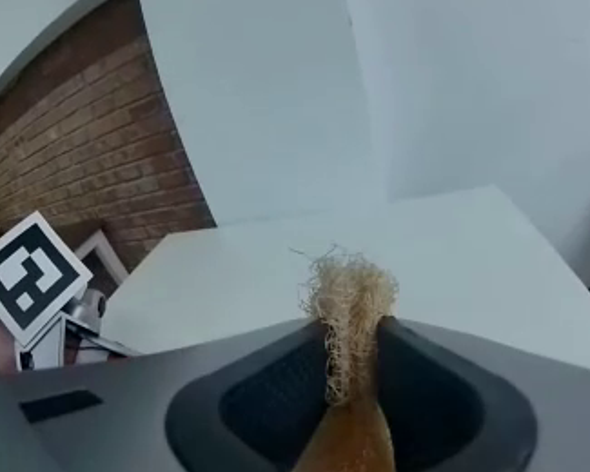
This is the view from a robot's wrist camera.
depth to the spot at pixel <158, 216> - 38.2 inches
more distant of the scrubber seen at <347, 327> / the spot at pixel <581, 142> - the spot at pixel <581, 142>
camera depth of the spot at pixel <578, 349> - 7.2 inches
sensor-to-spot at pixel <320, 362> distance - 4.0 inches
